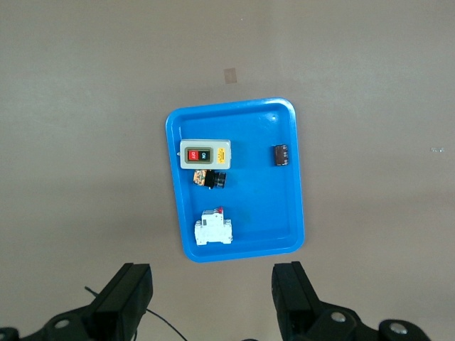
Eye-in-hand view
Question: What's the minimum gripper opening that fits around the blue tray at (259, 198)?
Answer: 26.2 centimetres, roughly.

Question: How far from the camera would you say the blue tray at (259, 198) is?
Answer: Around 61.1 centimetres.

